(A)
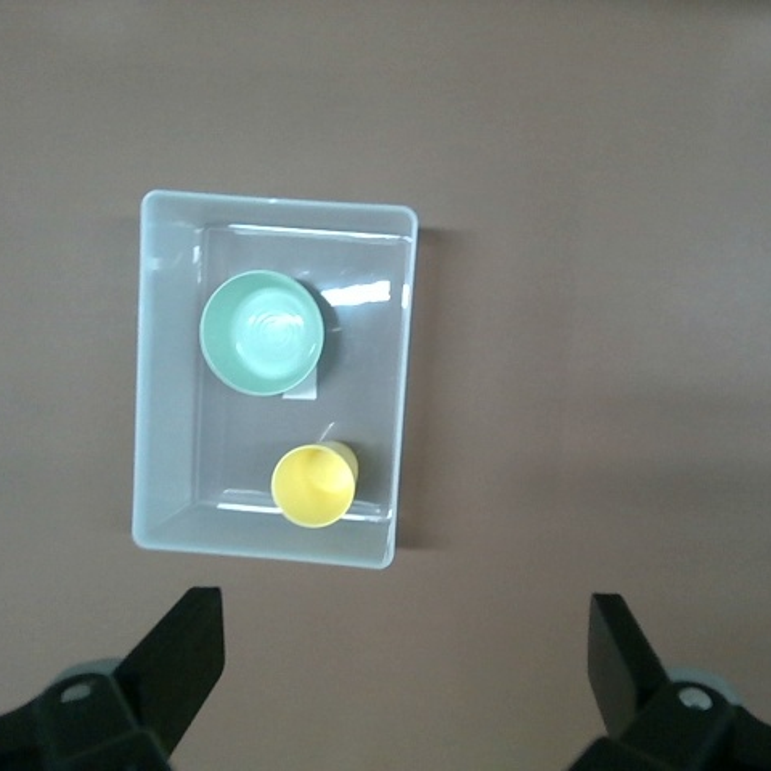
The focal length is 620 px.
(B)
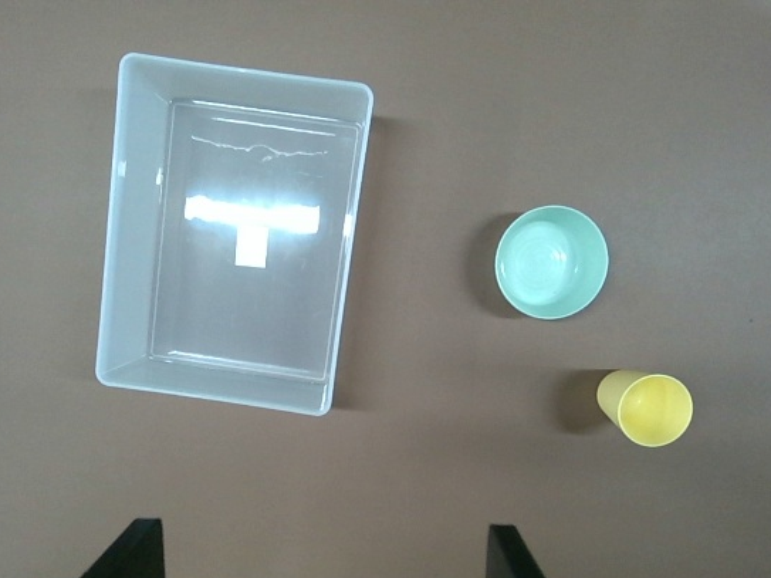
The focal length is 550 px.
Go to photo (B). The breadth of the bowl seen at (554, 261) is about 0.12m.
